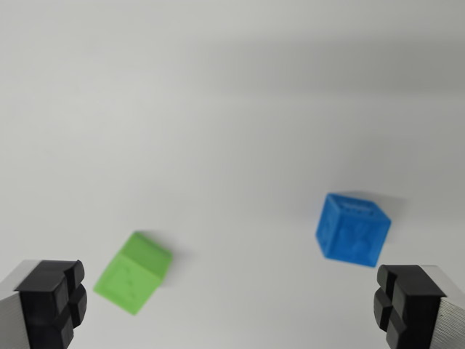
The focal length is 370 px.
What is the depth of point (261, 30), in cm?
36.9
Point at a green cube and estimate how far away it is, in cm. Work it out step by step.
Position in the image: (138, 269)
Opposite edges: (113, 259), (156, 286)
Span in pixels = √((156 − 113)² + (286 − 259)²) = 51 px
True span ≈ 5.4 cm
Distance from the camera = focal length × true span / span in pixels = 370 × 5.4 / 51 = 39.2 cm
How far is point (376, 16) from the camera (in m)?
0.363
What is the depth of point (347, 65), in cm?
37.7
